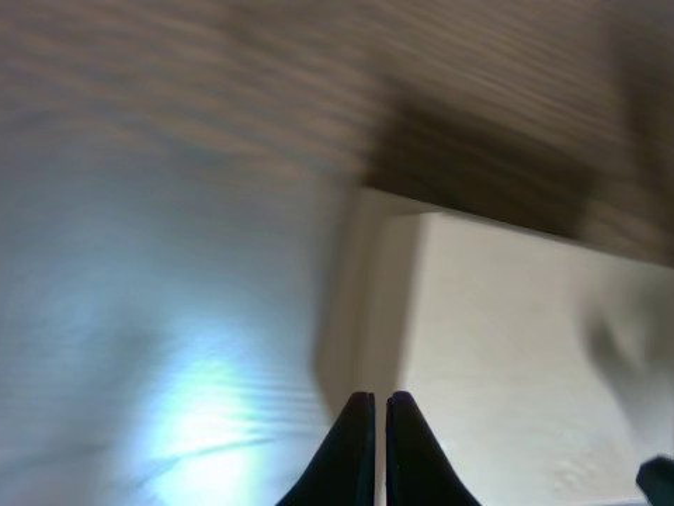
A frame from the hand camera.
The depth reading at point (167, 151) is 0.256 meters.
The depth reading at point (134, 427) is 0.293 meters.
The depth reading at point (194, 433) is 0.307 meters.
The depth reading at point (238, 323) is 0.294 meters.
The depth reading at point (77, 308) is 0.265 meters.
